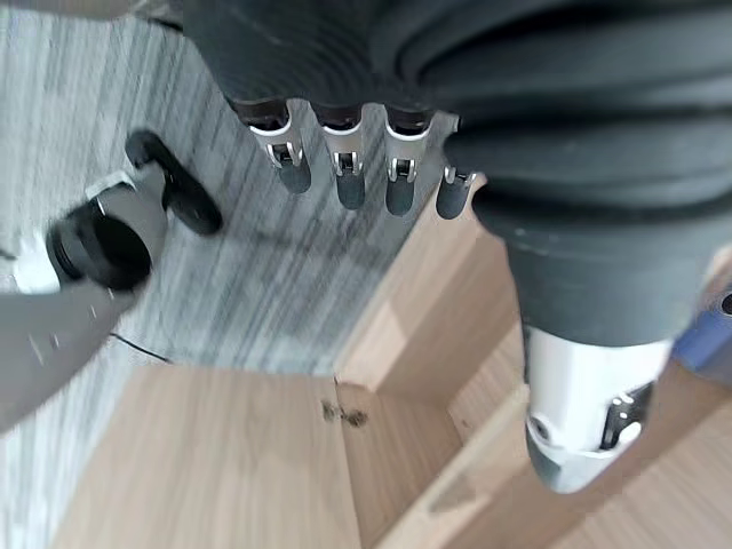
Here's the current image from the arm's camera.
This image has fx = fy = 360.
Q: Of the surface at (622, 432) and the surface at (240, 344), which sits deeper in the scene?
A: The surface at (240, 344)
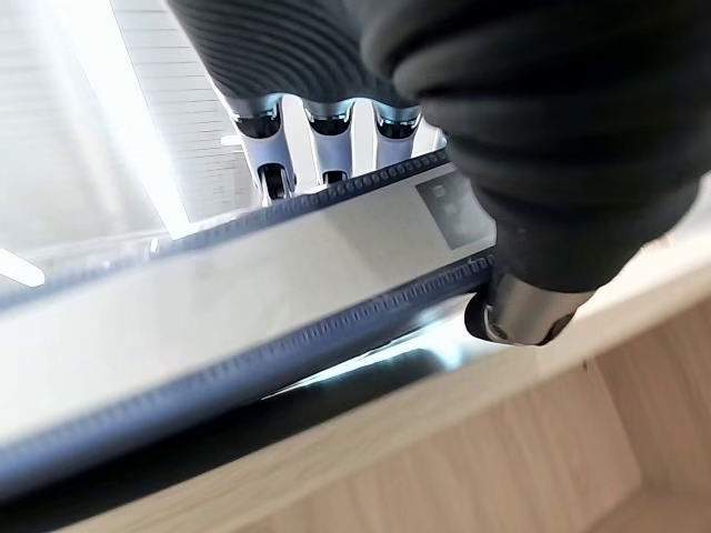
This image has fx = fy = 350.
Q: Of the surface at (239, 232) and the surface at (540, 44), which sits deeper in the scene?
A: The surface at (239, 232)
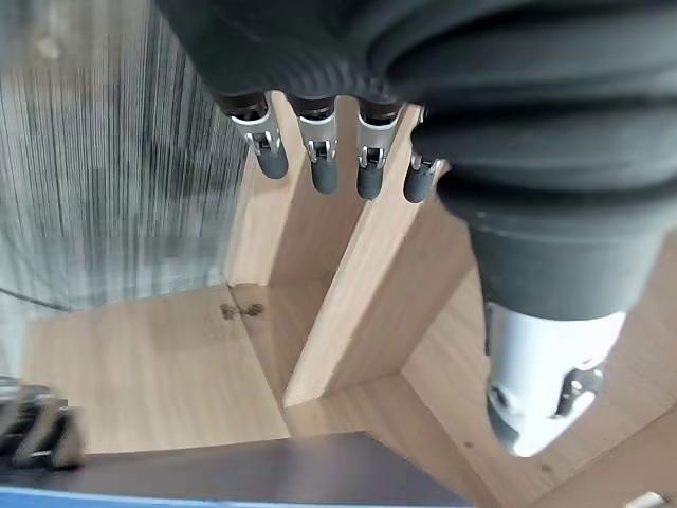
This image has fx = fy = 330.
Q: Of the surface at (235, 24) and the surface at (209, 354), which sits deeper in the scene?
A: The surface at (209, 354)
